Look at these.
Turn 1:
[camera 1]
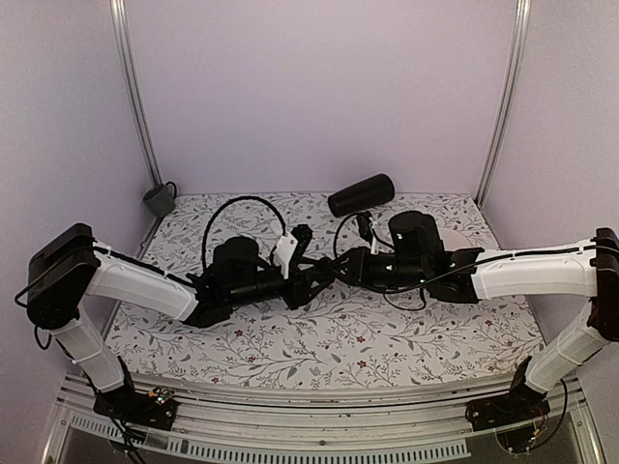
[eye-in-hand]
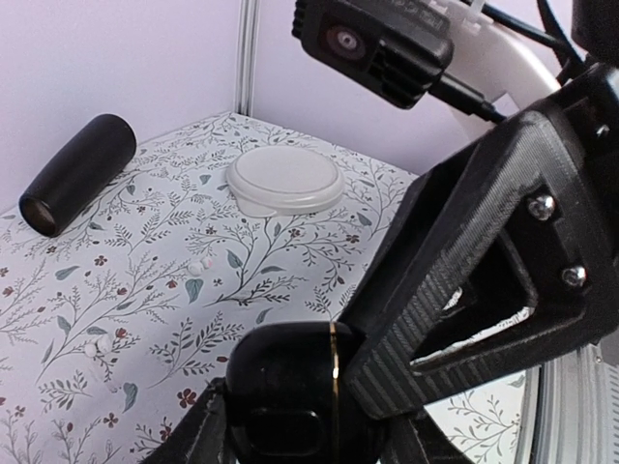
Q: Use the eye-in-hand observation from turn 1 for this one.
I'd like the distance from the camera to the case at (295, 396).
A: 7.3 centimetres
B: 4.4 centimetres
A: A
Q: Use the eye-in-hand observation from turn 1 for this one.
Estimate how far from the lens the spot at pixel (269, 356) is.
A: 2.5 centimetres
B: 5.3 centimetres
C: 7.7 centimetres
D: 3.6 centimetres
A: C
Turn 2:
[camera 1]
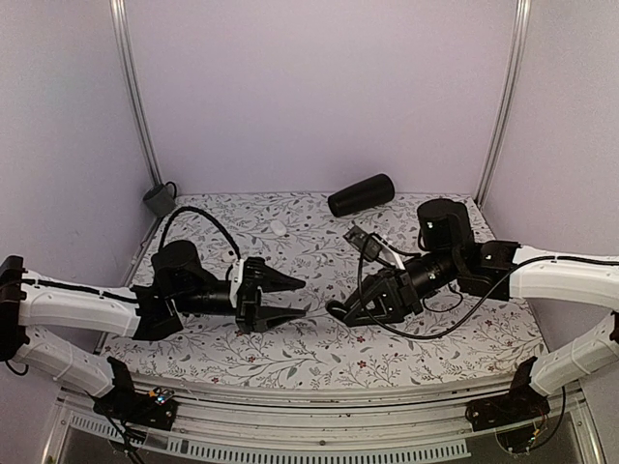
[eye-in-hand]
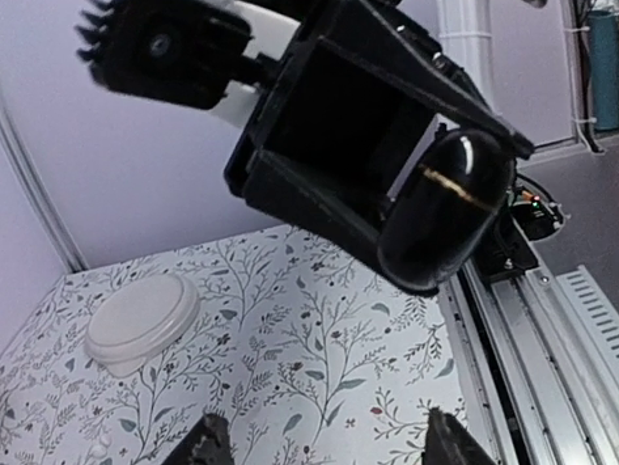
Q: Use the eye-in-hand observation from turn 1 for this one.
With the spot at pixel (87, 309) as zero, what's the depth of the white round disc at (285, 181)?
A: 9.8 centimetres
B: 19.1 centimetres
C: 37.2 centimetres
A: B
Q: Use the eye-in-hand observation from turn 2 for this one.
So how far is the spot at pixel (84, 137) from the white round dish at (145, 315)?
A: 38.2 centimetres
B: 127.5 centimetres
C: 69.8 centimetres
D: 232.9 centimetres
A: A
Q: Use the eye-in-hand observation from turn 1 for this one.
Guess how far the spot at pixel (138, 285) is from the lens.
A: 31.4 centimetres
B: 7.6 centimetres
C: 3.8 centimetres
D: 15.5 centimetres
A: A
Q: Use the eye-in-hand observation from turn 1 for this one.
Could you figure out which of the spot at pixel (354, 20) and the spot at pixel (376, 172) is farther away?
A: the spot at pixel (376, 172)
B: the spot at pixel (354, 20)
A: A
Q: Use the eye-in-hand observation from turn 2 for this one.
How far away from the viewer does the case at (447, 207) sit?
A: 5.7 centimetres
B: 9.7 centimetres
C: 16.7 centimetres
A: B
